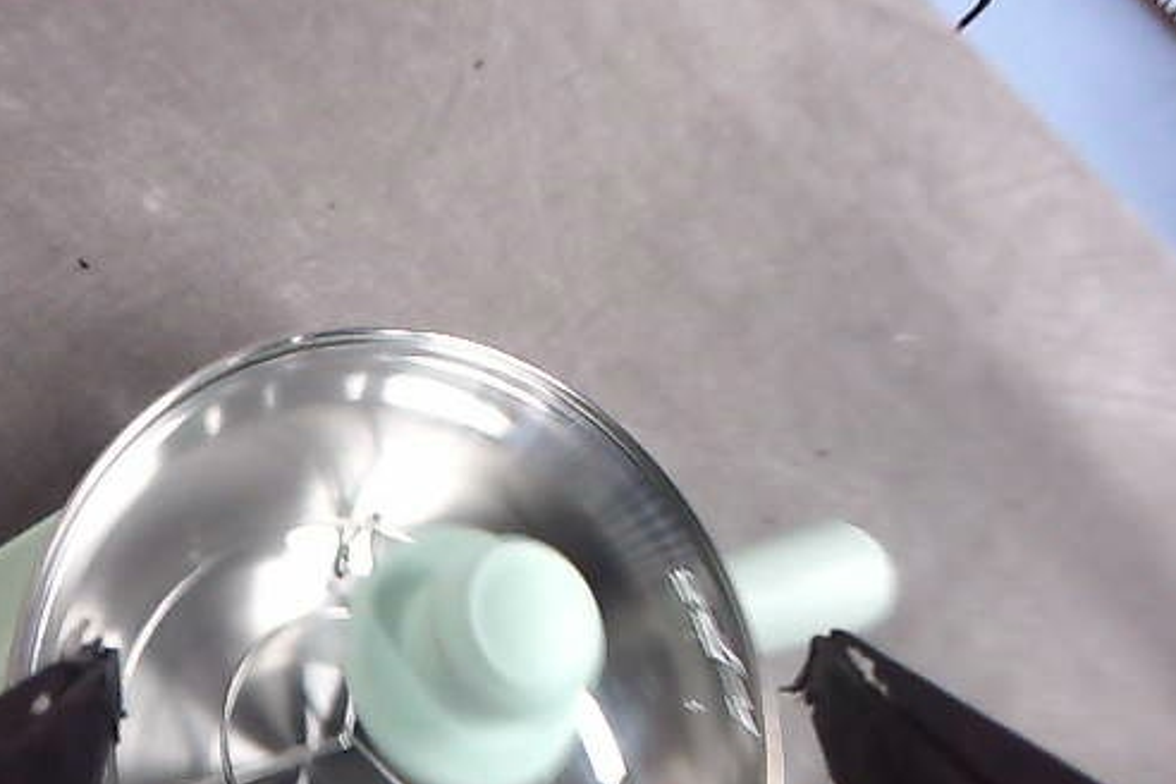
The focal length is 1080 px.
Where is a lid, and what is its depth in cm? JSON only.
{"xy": [335, 491], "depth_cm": 24.4}
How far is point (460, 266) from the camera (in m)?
0.459
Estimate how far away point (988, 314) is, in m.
0.595
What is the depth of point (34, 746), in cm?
10.1
